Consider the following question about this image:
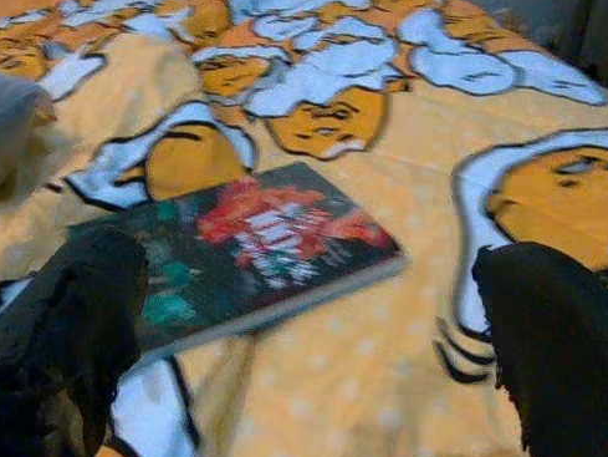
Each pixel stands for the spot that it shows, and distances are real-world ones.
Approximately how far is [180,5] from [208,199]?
26.67 inches

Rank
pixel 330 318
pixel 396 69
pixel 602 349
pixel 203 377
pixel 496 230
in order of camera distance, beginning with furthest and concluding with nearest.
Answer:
pixel 396 69, pixel 496 230, pixel 330 318, pixel 203 377, pixel 602 349

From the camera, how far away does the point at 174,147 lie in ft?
1.344

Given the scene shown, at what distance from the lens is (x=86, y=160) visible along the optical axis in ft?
1.321

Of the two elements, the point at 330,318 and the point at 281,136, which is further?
the point at 281,136

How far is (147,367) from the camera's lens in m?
0.274

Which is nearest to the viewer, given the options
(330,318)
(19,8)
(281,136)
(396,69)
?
(330,318)

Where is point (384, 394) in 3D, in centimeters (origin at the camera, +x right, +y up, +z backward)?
(4.3, -8.9, -27.7)

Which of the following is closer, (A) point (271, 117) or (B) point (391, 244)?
(B) point (391, 244)

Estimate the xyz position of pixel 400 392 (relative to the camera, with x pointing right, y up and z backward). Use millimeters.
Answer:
(52, -88, -278)

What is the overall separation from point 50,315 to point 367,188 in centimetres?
35.1

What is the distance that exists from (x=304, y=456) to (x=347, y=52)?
1.686 feet

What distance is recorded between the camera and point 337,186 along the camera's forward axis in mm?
410

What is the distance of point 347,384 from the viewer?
0.922 feet

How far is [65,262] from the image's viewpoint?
78 mm

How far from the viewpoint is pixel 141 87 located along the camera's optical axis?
44.2cm

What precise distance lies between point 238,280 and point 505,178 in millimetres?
225

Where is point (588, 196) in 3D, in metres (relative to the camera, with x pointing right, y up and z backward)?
(0.206, 0.024, -0.377)

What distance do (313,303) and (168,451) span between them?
0.391ft

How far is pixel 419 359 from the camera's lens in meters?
0.290

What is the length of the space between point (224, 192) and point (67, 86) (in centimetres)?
24.6

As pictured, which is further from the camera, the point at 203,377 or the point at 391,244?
the point at 391,244

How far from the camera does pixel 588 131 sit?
1.447 ft
